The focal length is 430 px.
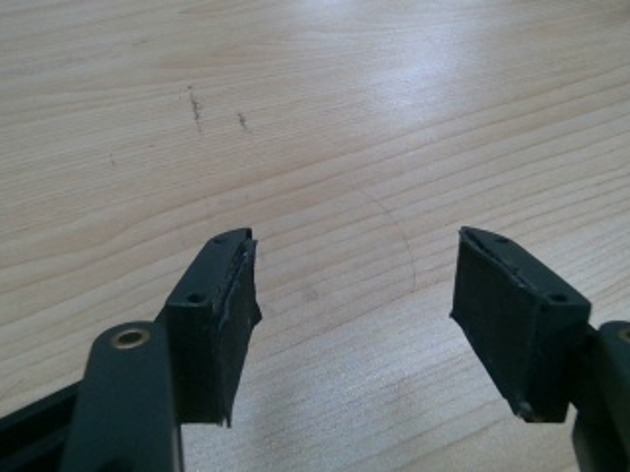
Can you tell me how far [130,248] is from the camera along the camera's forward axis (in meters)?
0.170

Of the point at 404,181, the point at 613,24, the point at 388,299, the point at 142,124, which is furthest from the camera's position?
the point at 613,24

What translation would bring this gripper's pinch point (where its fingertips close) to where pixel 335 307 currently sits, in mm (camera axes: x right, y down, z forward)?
(-1, 18, 40)

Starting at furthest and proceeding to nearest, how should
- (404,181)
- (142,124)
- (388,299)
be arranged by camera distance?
(142,124) → (404,181) → (388,299)

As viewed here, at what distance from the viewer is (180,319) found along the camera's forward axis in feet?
0.241

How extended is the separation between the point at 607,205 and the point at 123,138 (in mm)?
220

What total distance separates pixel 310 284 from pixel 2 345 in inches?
4.35

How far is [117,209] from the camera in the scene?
7.18 inches

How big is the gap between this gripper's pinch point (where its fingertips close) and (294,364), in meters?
0.048

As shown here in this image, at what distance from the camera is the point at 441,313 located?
0.498 feet

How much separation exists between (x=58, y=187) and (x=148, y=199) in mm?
44

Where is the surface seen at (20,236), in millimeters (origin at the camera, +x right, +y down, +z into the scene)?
(-122, 0, 175)

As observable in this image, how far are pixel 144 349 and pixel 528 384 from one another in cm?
6.5

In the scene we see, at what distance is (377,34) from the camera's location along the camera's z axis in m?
0.254

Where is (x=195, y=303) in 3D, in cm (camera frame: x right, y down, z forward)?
(-2.1, 1.2, 7.4)

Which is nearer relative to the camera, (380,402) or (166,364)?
(166,364)

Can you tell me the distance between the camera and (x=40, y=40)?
260 millimetres

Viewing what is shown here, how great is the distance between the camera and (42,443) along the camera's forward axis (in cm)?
6.3

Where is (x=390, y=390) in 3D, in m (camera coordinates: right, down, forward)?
(0.024, 0.049, 0.137)

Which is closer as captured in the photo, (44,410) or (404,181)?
(44,410)

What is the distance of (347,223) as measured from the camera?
17.5 cm

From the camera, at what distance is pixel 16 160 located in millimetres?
201

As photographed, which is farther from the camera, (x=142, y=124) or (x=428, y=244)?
(x=142, y=124)

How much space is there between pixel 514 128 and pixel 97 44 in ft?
0.794

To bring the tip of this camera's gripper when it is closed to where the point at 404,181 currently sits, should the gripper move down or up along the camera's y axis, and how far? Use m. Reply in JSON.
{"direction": "up", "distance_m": 0.031}

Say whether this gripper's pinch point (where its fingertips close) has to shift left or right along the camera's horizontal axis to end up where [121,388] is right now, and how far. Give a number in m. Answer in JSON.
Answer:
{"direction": "left", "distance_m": 0.036}

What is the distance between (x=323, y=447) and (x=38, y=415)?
86mm
